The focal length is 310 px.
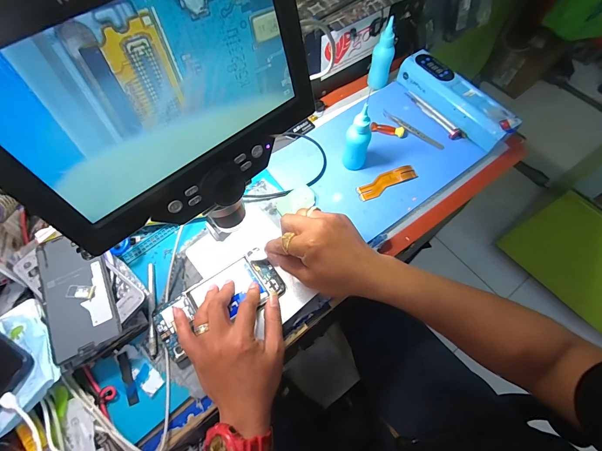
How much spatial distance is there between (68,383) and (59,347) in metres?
0.051

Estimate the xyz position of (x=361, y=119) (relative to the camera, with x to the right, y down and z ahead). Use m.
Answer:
(0.079, -0.138, 0.402)

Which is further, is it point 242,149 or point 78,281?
point 78,281

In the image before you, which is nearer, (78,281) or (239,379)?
(239,379)

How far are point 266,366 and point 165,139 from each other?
0.267 metres

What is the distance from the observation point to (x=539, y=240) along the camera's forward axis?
104.7 centimetres

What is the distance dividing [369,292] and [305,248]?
90mm

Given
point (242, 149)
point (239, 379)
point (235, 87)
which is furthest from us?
point (239, 379)

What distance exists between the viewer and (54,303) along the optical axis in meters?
0.365

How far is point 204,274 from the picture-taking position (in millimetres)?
419

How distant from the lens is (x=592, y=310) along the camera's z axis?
105.3 centimetres

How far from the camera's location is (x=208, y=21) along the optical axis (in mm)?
162

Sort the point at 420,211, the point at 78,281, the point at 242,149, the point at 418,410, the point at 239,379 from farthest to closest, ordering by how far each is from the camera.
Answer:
the point at 418,410 → the point at 420,211 → the point at 78,281 → the point at 239,379 → the point at 242,149

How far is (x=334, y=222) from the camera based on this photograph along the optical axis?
357mm

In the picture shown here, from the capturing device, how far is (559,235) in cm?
97.7

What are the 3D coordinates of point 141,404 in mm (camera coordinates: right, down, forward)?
(-188, 211, 365)

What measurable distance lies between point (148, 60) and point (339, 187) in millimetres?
352

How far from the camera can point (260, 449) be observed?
32.0cm

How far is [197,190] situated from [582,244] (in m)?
1.169

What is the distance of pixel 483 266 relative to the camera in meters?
1.250

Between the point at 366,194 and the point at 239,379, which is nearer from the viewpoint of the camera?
the point at 239,379

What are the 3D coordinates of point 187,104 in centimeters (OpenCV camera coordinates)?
(-6.5, -7.0, 17.8)

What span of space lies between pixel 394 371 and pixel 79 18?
25.17 inches
